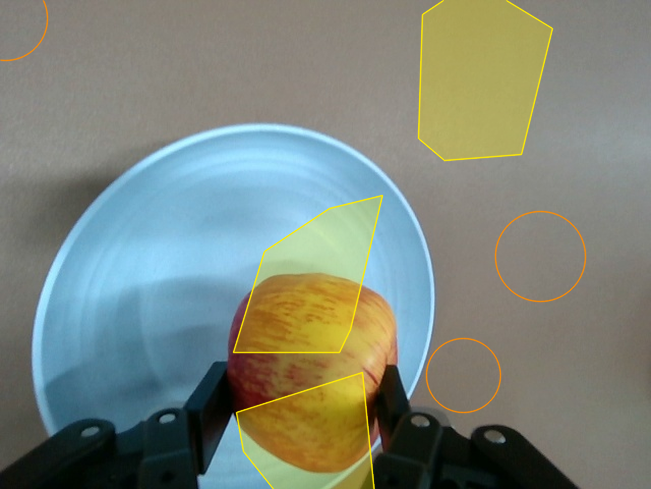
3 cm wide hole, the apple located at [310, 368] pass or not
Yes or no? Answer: no
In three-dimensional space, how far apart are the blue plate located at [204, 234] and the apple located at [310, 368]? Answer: approximately 9.8 cm
